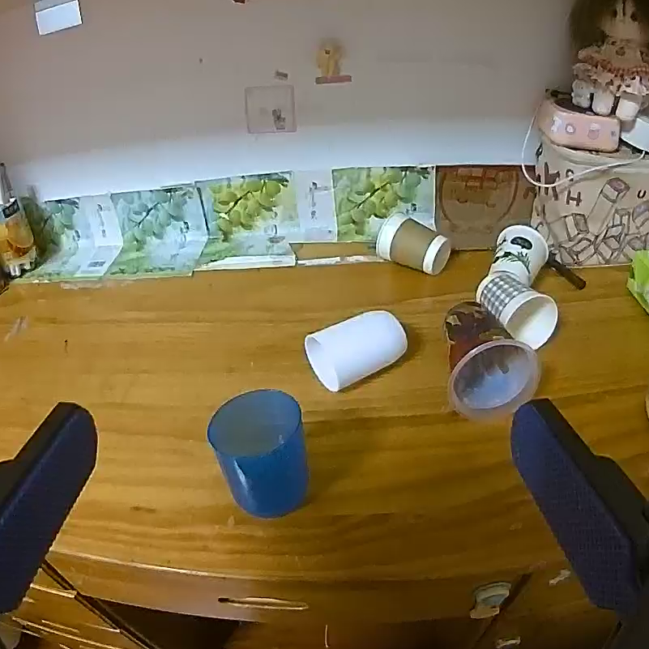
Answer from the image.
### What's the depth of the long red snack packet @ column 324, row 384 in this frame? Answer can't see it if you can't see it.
can't see it

### At which pixel can you see the doll, and how far away, in centimetres? Answer can't see it if you can't see it.
column 621, row 61, 52.4 cm

### Give a pixel on the checked cup, and its distance along the optical axis in centimetres. Answer can't see it if you can't see it.
column 515, row 303, 49.2 cm

### Find the wooden desk. Give the pixel, then the depth in centimetres. Answer can't see it if you can't see it.
column 135, row 360, 57.2 cm

### Locate a blue cup and estimate the distance from the camera (centimetres). Answer can't see it if you can't see it.
column 258, row 452, 32.6 cm

